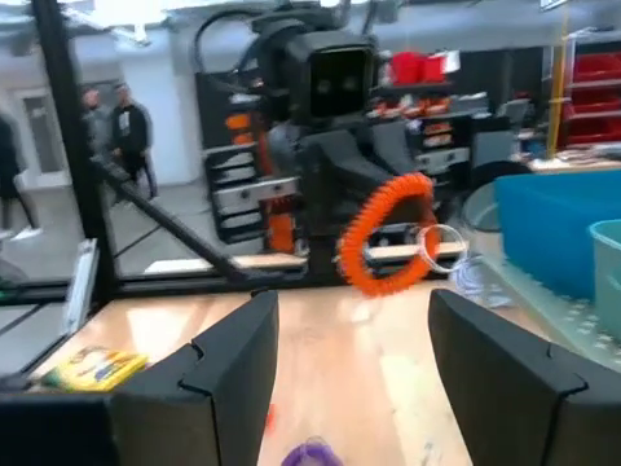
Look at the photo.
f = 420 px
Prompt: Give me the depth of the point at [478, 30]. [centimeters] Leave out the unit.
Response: 433.2

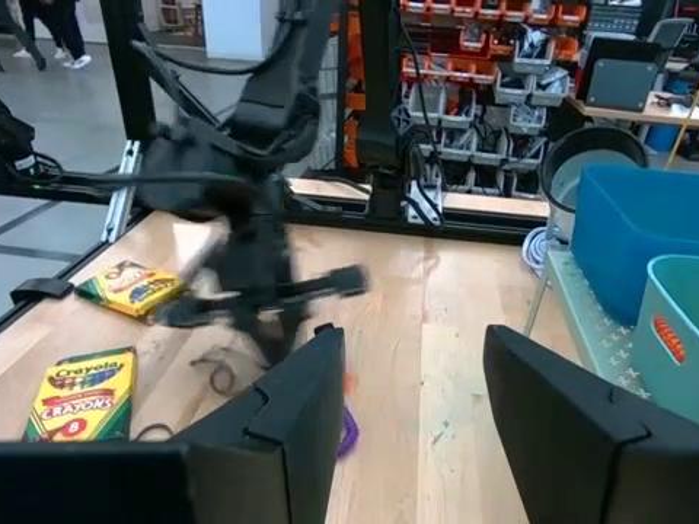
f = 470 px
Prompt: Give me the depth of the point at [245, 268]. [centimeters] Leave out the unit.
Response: 36.9

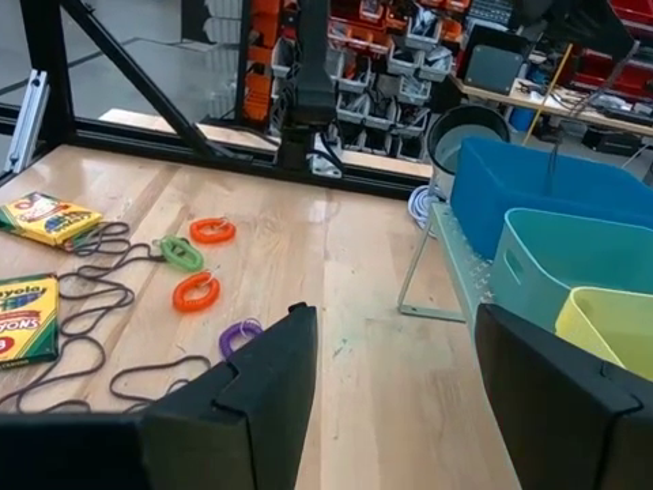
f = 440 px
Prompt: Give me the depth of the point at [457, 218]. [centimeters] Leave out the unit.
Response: 41.8

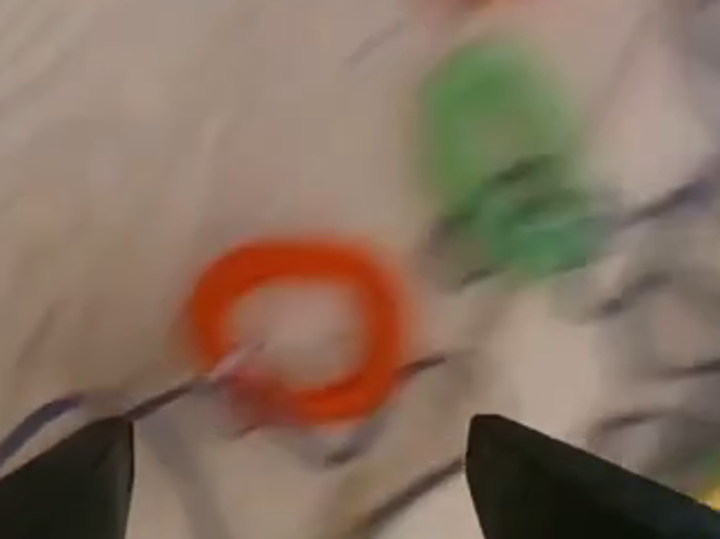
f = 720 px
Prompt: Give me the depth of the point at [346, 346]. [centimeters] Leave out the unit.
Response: 17.5

